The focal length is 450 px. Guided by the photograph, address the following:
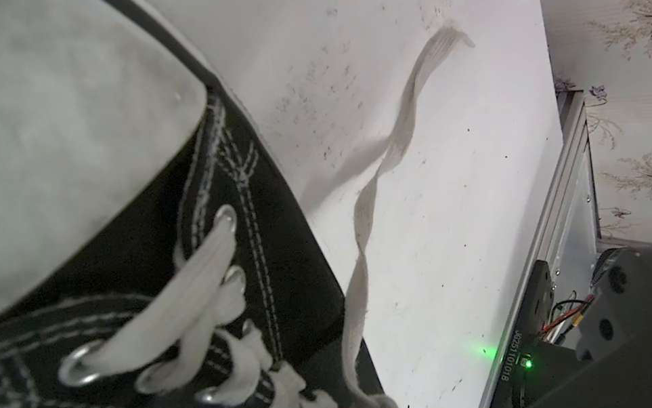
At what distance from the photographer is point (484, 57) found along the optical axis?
29.3 centimetres

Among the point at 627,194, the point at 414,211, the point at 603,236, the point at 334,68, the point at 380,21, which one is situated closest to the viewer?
the point at 334,68

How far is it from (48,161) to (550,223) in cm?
46.1

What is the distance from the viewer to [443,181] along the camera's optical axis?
0.871 feet

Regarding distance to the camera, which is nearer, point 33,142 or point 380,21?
point 33,142

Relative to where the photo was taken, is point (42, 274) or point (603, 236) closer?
point (42, 274)

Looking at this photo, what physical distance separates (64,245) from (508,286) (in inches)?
14.08

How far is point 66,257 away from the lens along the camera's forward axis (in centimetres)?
8.4

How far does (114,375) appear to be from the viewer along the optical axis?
0.096 metres

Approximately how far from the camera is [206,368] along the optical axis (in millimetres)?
105

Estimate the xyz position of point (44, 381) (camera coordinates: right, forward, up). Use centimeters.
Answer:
(-4.8, 8.8, -2.9)

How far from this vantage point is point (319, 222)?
0.188 metres

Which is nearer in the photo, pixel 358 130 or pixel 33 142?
pixel 33 142

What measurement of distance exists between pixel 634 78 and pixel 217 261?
0.545 m

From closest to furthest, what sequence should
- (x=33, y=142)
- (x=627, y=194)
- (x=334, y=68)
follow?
1. (x=33, y=142)
2. (x=334, y=68)
3. (x=627, y=194)

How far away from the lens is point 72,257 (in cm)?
8.5

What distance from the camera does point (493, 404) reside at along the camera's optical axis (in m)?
0.363

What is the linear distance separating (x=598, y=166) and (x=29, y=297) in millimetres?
664

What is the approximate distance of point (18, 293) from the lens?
0.265 ft

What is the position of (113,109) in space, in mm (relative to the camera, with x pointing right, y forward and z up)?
(-37, 89, 16)

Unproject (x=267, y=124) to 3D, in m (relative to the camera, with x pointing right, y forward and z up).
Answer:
(-0.019, 0.163, 0.026)

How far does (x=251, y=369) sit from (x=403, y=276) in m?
0.146

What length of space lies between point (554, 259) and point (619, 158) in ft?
0.669
